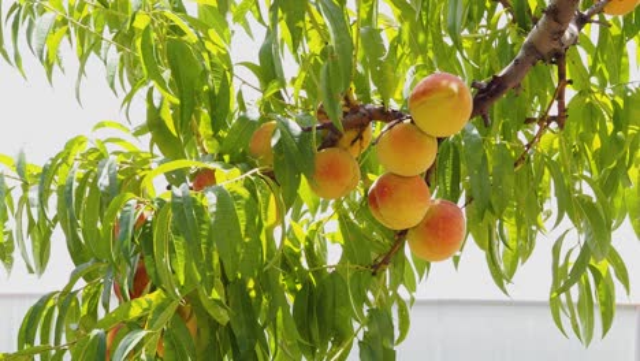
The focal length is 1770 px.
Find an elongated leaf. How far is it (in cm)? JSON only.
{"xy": [185, 79], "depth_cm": 198.9}
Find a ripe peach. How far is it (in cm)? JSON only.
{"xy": [398, 200], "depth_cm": 202.4}
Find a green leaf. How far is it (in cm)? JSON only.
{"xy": [189, 227], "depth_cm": 182.0}
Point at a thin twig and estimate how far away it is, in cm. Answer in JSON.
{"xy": [390, 253], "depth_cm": 215.7}
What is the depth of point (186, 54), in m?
1.995
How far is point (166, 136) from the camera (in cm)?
206.7
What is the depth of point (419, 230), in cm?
214.0
